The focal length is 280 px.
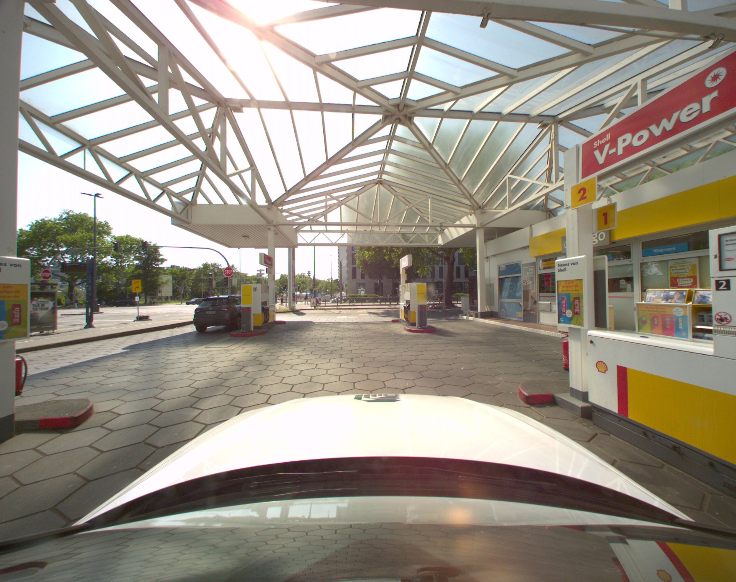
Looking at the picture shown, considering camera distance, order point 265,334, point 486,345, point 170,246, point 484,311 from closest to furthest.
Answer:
point 486,345
point 265,334
point 484,311
point 170,246

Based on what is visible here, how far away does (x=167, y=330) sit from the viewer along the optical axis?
1329 centimetres

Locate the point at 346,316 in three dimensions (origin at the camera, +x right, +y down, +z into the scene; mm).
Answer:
(-1788, 1787, 18376)

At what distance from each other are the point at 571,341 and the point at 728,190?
19.0 ft

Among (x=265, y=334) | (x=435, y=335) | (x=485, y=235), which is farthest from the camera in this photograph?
(x=485, y=235)

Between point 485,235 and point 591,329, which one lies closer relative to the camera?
point 591,329

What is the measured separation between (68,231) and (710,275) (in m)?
85.9

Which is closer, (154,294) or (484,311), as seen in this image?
(484,311)

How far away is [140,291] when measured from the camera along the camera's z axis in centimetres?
1970

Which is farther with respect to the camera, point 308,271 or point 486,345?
point 308,271

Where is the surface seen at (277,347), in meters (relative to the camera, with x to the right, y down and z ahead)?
(-2.63, 1.59, 7.59)

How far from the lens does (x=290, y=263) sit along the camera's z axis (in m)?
25.4

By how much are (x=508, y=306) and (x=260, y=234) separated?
549 inches

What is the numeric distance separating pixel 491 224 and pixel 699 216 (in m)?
8.83

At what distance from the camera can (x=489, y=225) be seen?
14.7 meters

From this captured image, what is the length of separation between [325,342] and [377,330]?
10.5 feet

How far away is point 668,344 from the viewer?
7.76ft

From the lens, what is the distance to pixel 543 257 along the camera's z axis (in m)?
11.4

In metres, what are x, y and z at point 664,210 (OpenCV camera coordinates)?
(7.17, -1.92, 6.78)

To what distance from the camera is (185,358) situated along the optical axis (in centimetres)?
663

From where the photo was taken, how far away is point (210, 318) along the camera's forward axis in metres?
11.1

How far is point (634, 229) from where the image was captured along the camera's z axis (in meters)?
7.48

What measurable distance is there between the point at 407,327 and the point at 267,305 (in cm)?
614
